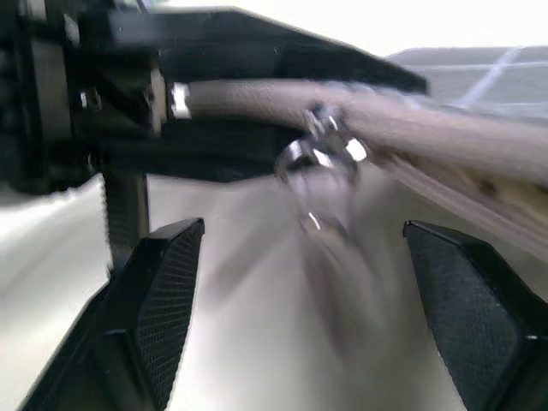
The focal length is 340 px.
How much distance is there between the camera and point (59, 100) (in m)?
0.082

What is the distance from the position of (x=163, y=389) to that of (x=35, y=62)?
76mm

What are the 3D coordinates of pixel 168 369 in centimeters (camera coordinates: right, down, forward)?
(-2.1, 3.3, 6.8)

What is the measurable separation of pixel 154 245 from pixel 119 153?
3.6 cm

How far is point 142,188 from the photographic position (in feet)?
0.370

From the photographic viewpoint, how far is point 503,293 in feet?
0.198

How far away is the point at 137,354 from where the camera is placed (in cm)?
5.7

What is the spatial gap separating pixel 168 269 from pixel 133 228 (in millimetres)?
52

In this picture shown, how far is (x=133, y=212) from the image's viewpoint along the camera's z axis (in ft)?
0.368

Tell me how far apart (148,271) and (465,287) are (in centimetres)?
6.4

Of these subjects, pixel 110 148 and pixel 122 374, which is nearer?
pixel 122 374

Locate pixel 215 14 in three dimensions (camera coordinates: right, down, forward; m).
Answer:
(-0.012, -0.040, 0.071)

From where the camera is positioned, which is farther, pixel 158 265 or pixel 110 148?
pixel 110 148

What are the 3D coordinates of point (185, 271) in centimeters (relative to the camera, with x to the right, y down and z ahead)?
(-2.0, 1.6, 8.1)

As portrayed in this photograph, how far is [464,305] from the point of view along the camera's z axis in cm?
7.0

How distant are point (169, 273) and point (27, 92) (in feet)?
0.171

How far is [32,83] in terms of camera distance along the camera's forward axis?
0.247 feet

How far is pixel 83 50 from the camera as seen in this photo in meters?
0.085

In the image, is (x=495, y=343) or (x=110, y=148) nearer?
(x=495, y=343)

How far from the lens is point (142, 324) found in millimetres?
58
